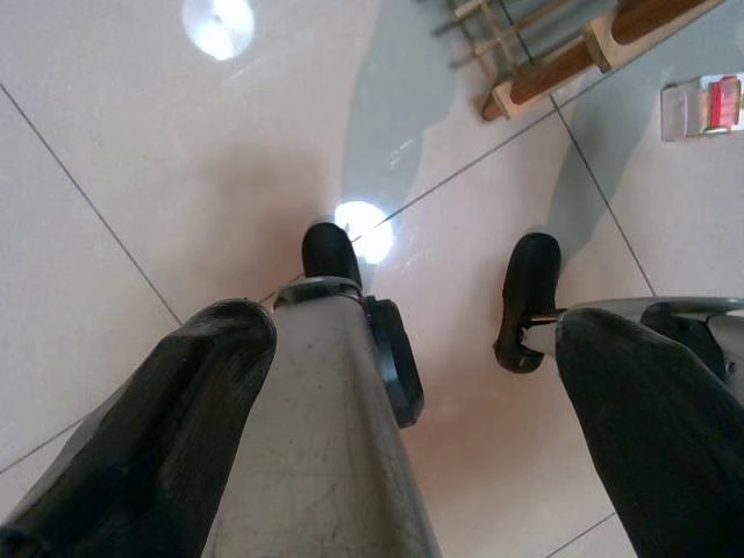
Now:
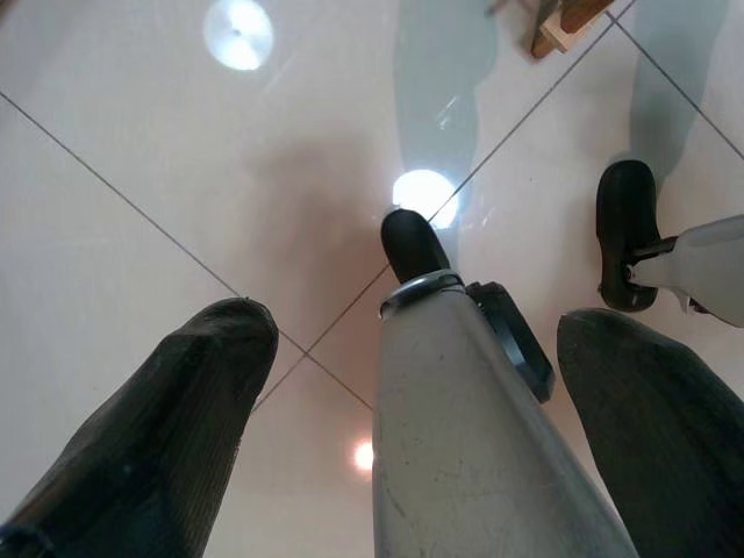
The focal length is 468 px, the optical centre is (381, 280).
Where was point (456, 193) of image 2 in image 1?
[385, 222]
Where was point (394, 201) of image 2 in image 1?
[324, 216]
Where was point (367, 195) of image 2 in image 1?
[301, 206]
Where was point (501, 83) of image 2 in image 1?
[448, 133]
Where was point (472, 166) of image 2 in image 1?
[405, 201]
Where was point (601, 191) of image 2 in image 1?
[514, 255]
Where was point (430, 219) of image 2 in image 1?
[354, 240]
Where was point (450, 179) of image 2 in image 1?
[382, 207]
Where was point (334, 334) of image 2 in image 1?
hidden
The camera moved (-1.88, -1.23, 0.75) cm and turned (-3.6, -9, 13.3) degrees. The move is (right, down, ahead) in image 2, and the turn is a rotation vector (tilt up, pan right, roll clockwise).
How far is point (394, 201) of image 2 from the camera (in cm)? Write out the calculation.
In image 1: (324, 216)
Lens distortion: small
Corrected for the turn = (324, 216) rotated by (3.6, 9, -13.3) degrees = (380, 193)
Shift in x = 380 - 394 = -14 px
Pixels from centre = 380 - 381 = -1 px
Depth = (focal length × move right - pixels from centre × move ahead) / shift = (468 × (-1.88) - (-1) × 0.75) / (-14) = (-879.84 - (-0.75)) / (-14) = -879.09 / (-14) = 62.8 cm
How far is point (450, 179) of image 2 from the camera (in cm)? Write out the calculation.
In image 1: (382, 207)
Lens distortion: small
Corrected for the turn = (382, 207) rotated by (3.6, 9, -13.3) degrees = (435, 169)
Shift in x = 435 - 450 = -15 px
Pixels from centre = 435 - 381 = 54 px
Depth = (focal length × move right - pixels from centre × move ahead) / shift = (468 × (-1.88) - 54 × 0.75) / (-15) = (-879.84 - 40.5) / (-15) = -920.34 / (-15) = 61.4 cm
